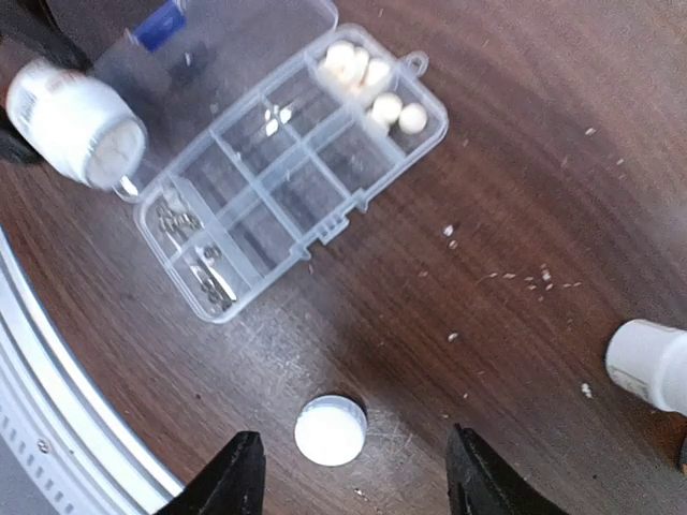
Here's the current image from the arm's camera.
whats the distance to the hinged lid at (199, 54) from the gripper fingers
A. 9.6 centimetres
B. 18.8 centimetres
B
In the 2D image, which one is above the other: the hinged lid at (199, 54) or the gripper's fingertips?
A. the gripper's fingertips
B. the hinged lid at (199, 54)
B
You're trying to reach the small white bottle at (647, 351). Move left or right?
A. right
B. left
A
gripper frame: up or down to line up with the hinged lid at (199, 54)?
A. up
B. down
A
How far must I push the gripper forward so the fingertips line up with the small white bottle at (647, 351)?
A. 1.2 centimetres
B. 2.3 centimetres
B
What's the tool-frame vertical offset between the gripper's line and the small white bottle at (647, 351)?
0.7 centimetres up
